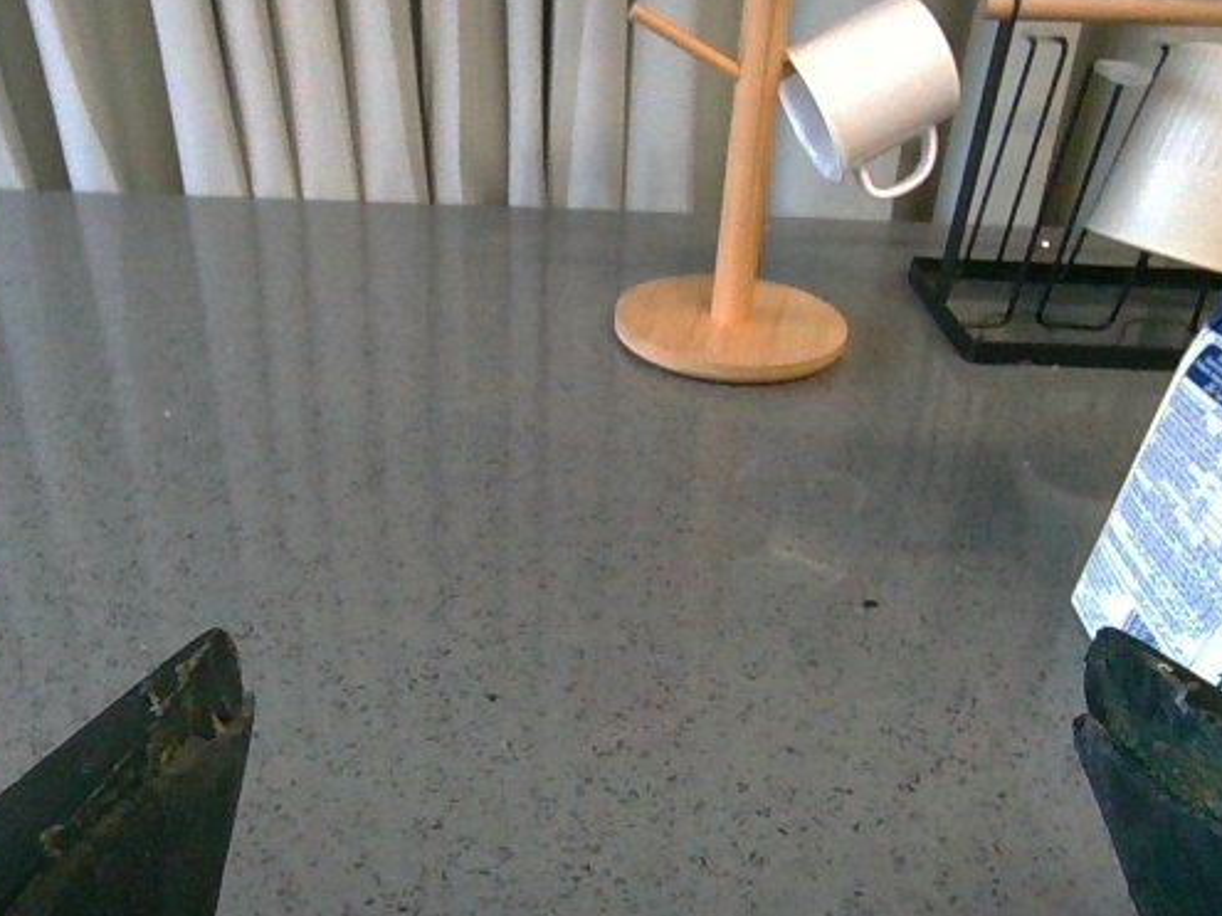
[request] Edge to edge, how wide is the cup at (872, 87)? [centimeters] Number only.
[reply] 8
[request] Need depth of the cup at (872, 87) from the camera. [centimeters] Number only.
[reply] 45
